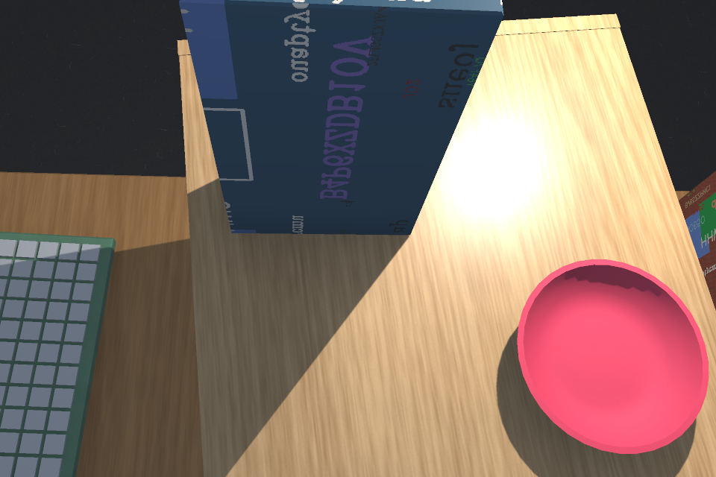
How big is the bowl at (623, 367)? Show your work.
Physical size ≈ 9.4 cm
Opposite edges: (539, 283), (686, 429)
Size in pixels = √((686 - 539)² + (429 - 283)²) = 207 px
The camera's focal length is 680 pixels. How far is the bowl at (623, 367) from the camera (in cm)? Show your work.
Distance = focal length × physical size / size in pixels = 680 × 9.4 / 207 = 30.9 cm
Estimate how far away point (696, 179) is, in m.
1.536
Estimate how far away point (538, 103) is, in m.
0.400
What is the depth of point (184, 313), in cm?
63.5
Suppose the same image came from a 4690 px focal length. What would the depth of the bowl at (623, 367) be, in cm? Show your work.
Distance = focal length × physical size / size in pixels = 4690 × 9.4 / 207 = 213.0 cm
